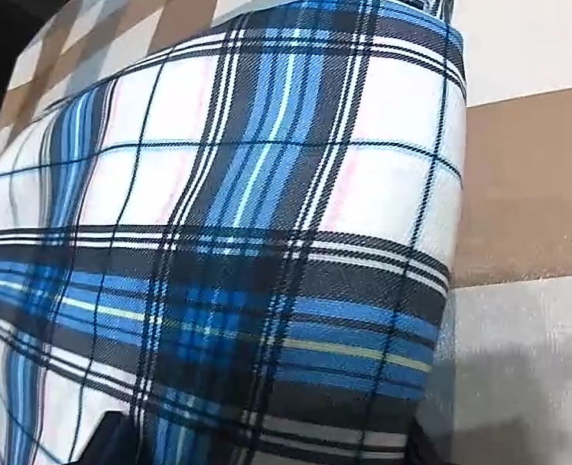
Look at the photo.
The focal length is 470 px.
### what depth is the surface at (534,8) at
148 mm

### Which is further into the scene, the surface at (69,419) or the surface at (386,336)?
the surface at (69,419)

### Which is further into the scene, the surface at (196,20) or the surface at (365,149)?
the surface at (196,20)

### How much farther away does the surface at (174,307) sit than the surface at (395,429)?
22 mm

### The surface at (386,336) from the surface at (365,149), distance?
46 mm

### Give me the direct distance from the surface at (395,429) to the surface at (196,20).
273 mm

